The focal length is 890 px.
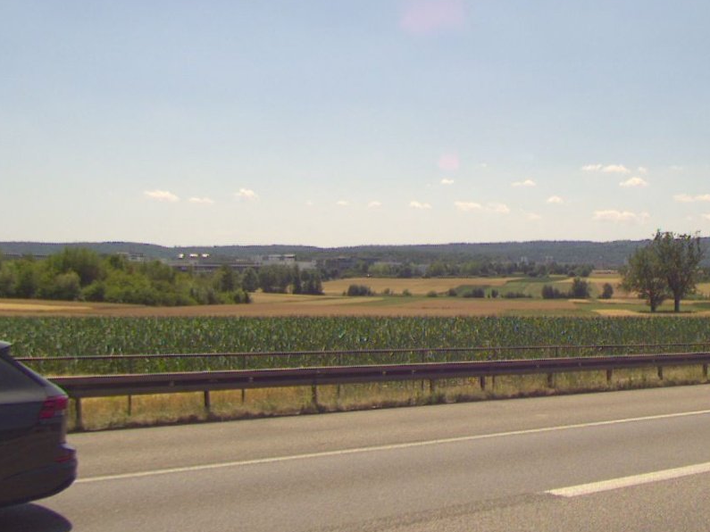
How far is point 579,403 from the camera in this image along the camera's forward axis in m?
15.4

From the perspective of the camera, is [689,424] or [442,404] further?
[442,404]

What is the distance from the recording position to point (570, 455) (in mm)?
9443

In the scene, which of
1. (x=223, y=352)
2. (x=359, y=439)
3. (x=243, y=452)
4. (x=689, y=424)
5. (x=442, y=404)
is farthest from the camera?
(x=223, y=352)

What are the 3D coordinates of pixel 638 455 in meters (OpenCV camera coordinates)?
(3.12, 2.00, 9.38)

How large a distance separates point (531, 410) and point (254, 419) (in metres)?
4.53

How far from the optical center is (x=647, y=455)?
9363 mm

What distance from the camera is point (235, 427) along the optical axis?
41.8 ft

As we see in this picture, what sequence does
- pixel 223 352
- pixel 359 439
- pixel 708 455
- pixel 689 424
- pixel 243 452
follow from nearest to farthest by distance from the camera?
pixel 708 455
pixel 243 452
pixel 359 439
pixel 689 424
pixel 223 352

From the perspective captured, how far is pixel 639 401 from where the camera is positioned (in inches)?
619

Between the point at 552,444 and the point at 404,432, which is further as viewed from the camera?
the point at 404,432

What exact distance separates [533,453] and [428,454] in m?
1.19

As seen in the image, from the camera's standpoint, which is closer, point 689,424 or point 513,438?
point 513,438

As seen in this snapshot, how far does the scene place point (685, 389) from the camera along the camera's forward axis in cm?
1838

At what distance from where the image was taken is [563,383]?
18.8m

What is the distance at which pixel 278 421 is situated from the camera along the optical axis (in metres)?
13.4

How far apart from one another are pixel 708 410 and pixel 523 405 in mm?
3130

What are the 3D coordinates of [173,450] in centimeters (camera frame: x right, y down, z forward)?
(-206, 206, 1048)

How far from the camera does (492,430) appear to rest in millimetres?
11783

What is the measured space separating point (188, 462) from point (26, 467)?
309 centimetres

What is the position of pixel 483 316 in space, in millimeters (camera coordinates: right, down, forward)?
(6842, 2540, 45949)

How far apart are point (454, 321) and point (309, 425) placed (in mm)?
30036

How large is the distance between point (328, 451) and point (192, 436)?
8.05 ft
